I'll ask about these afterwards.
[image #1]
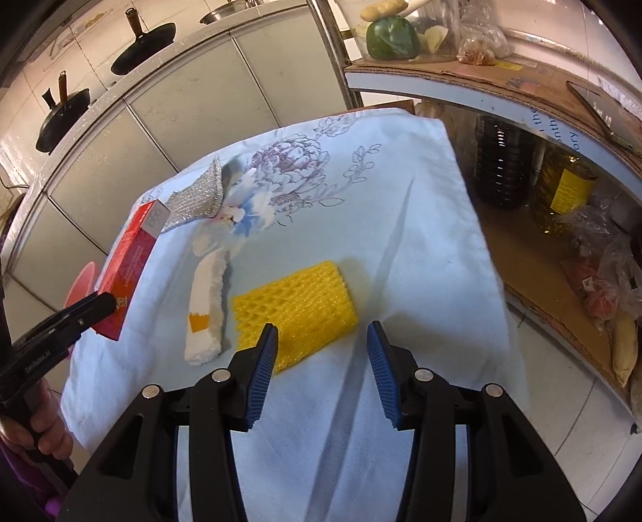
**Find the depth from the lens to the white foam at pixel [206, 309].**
15.9 centimetres

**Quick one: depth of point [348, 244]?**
17.1 centimetres

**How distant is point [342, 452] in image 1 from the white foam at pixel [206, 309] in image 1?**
12.6 centimetres

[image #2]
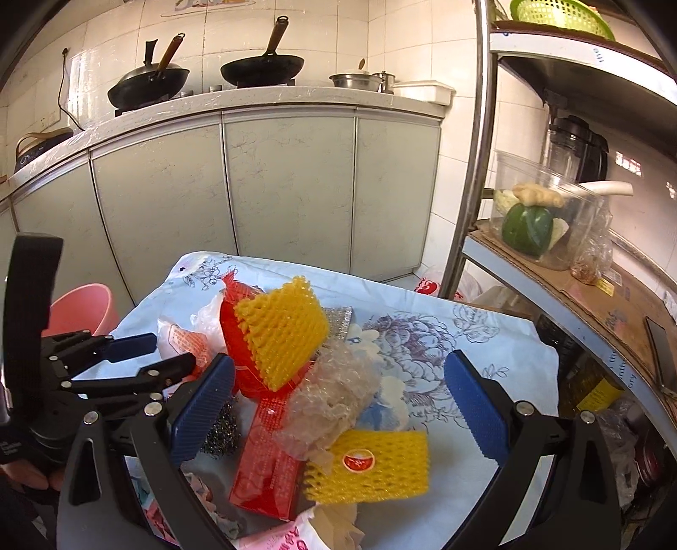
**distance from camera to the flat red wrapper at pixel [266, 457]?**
14.3 centimetres

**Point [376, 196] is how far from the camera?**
88.6 centimetres

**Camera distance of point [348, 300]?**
30.6 centimetres

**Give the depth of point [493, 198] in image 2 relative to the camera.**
40.9 centimetres

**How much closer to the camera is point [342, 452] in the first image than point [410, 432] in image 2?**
5.3 centimetres

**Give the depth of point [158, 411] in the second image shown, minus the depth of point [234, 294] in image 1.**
-12.0 centimetres

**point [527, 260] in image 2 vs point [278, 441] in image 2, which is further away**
point [527, 260] in image 2

